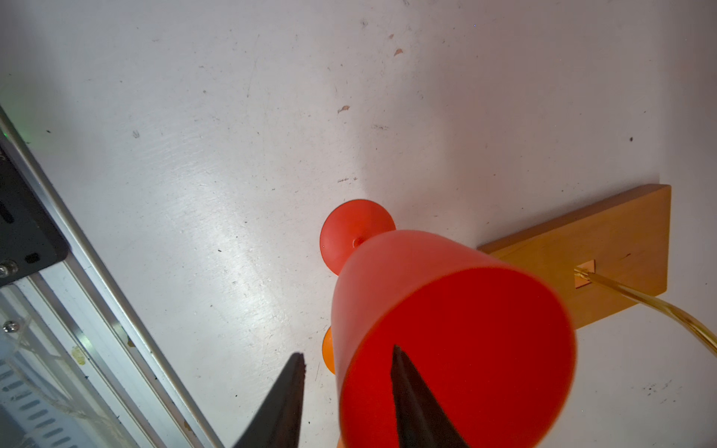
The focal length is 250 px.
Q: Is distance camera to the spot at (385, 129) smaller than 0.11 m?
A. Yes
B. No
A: B
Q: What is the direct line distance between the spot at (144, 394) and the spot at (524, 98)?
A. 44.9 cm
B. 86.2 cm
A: A
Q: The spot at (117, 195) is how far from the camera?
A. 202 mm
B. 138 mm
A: A
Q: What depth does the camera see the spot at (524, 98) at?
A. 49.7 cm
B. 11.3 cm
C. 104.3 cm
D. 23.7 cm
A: D
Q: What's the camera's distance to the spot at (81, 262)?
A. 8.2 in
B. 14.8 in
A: A
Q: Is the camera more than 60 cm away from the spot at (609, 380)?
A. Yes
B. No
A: B
